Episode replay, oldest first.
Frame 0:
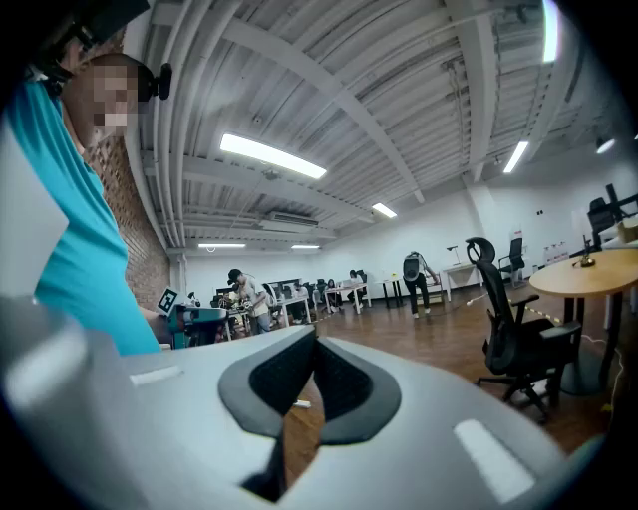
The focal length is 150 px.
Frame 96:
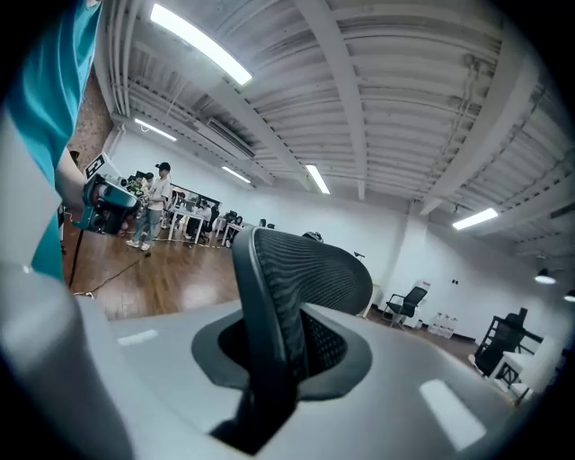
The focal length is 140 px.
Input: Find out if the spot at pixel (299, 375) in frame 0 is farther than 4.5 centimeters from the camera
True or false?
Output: true
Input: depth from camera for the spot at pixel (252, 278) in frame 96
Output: Relative to the camera, the spot at pixel (252, 278) in frame 96 sits at a depth of 8.1 centimeters.
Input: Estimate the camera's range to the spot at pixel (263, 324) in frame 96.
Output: The distance from the camera to the spot at pixel (263, 324) in frame 96 is 6.9 centimeters.
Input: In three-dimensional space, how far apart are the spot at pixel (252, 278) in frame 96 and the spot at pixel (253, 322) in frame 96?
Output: Measured point to point, the spot at pixel (252, 278) in frame 96 and the spot at pixel (253, 322) in frame 96 are 2.7 centimeters apart.
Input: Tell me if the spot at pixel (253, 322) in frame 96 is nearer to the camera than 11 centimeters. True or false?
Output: true
